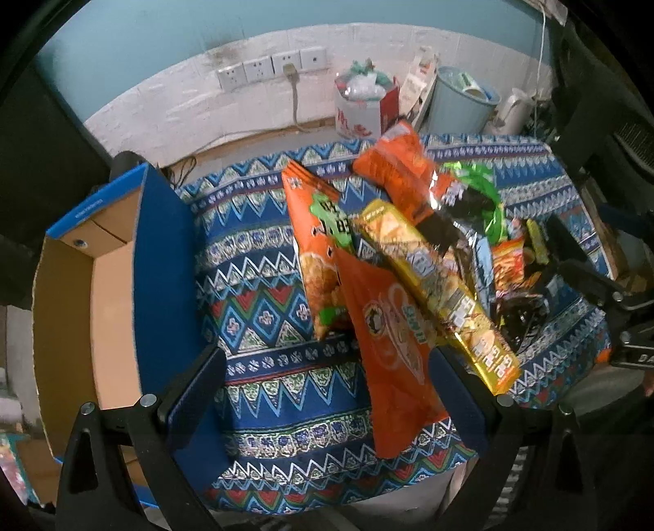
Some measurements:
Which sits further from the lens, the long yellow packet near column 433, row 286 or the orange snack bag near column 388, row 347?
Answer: The long yellow packet is the more distant one.
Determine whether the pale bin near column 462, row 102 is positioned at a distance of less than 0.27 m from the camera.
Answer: Nope
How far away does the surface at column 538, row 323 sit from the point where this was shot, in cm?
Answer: 17.2 cm from the camera.
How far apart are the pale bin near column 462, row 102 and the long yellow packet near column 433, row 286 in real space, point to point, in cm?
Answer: They're about 73.2 cm apart.
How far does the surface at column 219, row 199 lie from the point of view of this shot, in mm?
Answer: About 282 mm from the camera.
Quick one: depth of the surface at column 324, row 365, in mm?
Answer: Roughly 226 mm.
